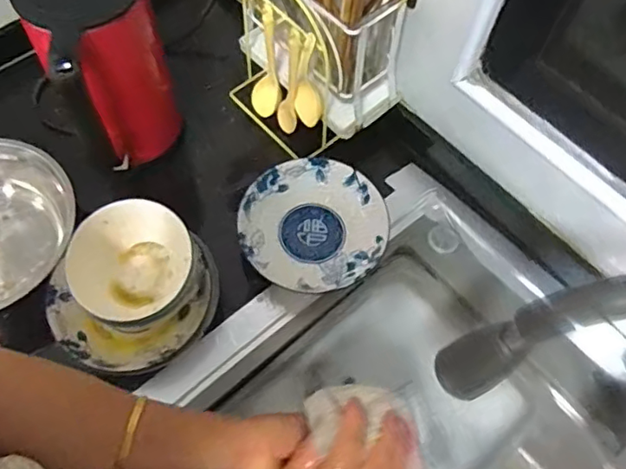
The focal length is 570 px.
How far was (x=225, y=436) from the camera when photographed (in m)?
0.453

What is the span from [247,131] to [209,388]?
0.529 meters

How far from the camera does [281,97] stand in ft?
2.481

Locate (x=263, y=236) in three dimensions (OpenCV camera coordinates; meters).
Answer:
(-0.061, 0.003, 0.700)

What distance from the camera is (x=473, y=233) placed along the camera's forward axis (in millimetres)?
715

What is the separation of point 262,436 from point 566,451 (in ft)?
1.688

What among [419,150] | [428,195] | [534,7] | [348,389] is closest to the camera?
[348,389]

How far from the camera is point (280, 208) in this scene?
71.6 centimetres

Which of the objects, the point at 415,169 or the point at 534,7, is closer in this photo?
the point at 534,7

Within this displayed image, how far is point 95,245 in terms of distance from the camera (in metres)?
0.628

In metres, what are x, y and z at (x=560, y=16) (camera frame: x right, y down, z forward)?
(0.223, -0.197, 0.522)

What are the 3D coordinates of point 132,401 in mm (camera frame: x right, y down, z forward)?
(-134, 124, 422)

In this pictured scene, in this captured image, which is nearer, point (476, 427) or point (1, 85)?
point (476, 427)

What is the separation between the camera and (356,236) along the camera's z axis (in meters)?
0.701

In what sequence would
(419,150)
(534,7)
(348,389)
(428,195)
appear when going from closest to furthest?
(348,389) → (534,7) → (428,195) → (419,150)

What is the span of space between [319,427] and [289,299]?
234 mm

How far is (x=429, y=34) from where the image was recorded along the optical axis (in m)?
0.697

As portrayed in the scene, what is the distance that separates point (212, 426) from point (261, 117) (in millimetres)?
455

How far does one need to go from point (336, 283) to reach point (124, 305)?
0.783 ft

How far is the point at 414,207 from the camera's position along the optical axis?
0.737m

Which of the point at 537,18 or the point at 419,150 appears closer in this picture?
the point at 537,18

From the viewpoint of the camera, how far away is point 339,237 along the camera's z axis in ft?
2.299

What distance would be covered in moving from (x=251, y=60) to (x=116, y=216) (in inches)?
12.05
